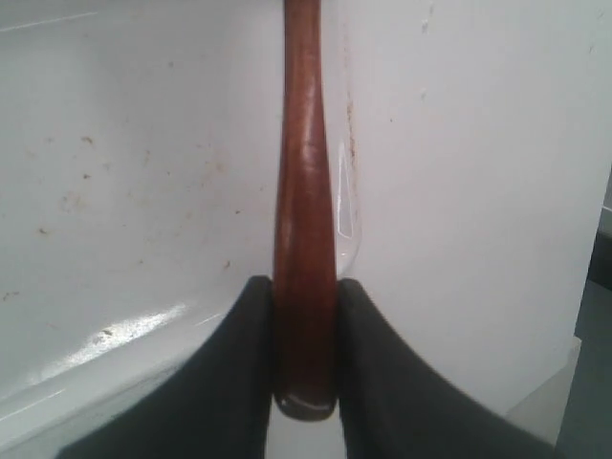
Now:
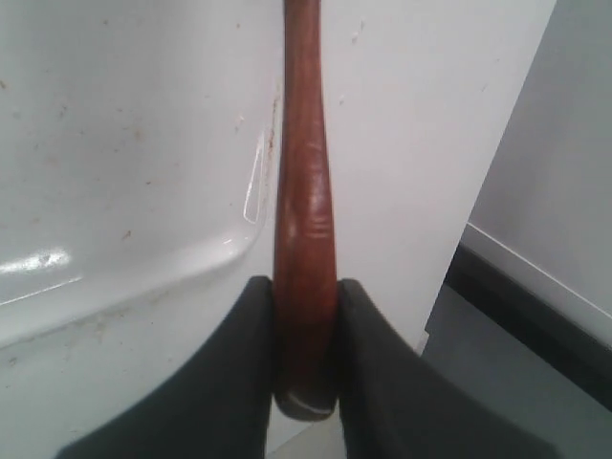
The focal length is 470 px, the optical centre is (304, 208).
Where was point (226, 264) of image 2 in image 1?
hidden
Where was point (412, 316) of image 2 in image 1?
[555, 320]
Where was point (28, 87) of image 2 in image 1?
[112, 139]
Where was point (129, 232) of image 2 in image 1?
[227, 263]
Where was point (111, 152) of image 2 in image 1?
[197, 188]
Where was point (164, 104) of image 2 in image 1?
[239, 133]
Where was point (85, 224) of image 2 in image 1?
[185, 260]
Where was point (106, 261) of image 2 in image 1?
[211, 294]
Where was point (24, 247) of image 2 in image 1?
[134, 289]
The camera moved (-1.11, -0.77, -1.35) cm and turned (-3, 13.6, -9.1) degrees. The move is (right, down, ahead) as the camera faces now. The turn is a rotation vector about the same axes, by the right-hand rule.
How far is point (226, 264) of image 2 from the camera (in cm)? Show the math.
Same point in image 1: hidden, so can't triangulate
Depth by eye ≈ 32.4 cm
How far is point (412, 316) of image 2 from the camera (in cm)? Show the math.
Same point in image 1: (555, 320)
Lens distortion: small
With the camera's turn undone = (555, 320) rotated by (3, -13.6, 9.1) degrees = (408, 312)
Parallax in x = 408 − 412 = -4 px, too small to triangulate
Depth by eye ≈ 58.2 cm
